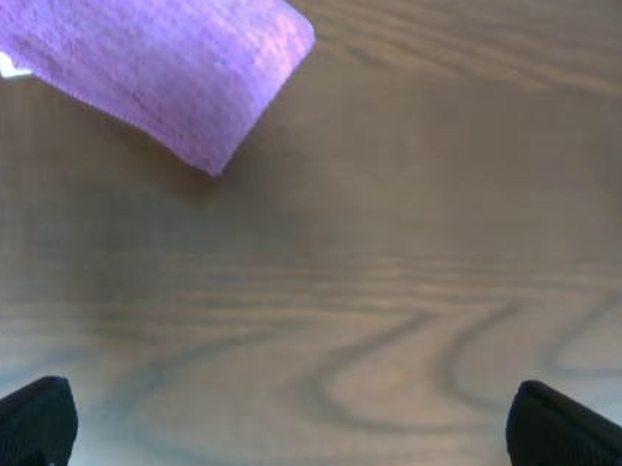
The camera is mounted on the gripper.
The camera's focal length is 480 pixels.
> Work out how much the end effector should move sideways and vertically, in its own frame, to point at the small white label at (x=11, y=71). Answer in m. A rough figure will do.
It's 0.15 m to the left and 0.04 m up.
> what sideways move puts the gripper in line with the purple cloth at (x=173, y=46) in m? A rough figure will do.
Best guess: 0.06 m to the left.
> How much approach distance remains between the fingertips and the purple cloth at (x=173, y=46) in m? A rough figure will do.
Roughly 0.20 m.
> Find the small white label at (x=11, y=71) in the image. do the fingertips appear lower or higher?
The fingertips are lower in the image.
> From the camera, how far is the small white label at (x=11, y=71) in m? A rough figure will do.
I'd say 0.25 m.
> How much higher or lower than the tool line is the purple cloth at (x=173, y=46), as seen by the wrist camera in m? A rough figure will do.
0.05 m up in the wrist view.
